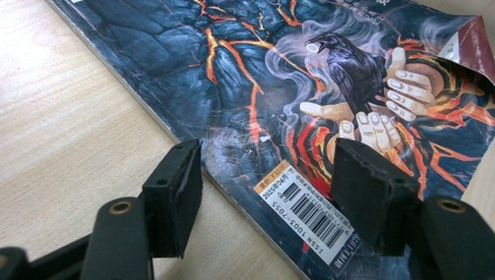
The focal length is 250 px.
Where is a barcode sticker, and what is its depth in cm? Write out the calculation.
Position in the image: (320, 224)
Opposite edges: (269, 174), (344, 249)
Size in the image = sqrt((344 - 269)**2 + (249 - 174)**2) = 106 px
Physical size ~ 3.6 cm
Distance from the camera = focal length * physical size / size in the image = 250 * 3.6 / 106 = 8.5 cm
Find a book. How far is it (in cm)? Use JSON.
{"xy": [262, 77], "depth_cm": 12.1}
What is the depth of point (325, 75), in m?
0.130
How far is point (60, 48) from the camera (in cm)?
13.3
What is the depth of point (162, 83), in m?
0.110
